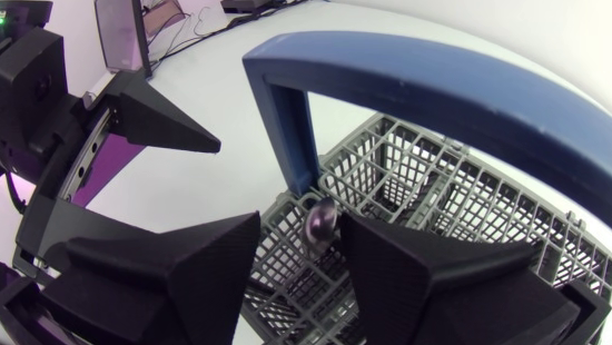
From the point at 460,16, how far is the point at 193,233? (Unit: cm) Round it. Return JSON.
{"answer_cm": 62}
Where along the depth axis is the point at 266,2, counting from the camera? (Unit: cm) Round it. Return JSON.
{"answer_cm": 69}
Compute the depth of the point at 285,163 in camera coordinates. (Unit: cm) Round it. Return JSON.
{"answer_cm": 11}
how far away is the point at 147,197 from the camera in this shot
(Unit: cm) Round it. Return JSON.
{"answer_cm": 33}
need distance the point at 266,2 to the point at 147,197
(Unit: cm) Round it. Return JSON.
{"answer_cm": 70}
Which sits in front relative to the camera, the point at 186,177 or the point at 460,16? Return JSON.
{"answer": "point at 186,177"}
